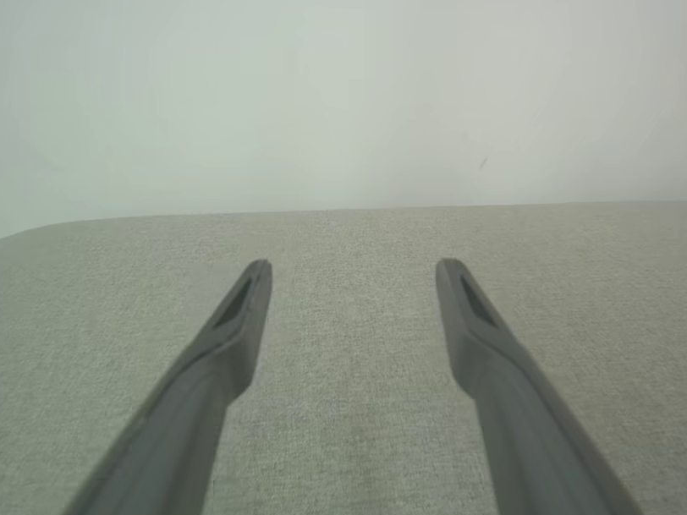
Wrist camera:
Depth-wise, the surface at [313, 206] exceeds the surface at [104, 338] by 343 mm.
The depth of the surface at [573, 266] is 320 mm.
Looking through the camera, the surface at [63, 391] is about 221 mm away.
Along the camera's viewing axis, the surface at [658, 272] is 314 mm out.
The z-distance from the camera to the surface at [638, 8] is 507 mm.
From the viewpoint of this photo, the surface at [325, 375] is 226 mm away.
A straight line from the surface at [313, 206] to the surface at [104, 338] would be 380 mm long.
